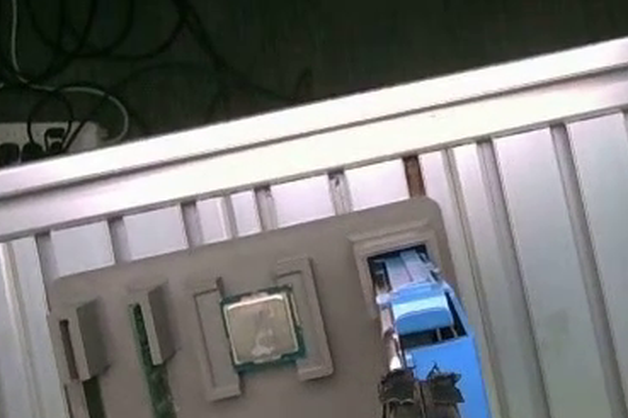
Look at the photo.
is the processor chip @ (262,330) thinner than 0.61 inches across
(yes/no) no
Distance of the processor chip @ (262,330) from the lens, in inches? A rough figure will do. 13 inches
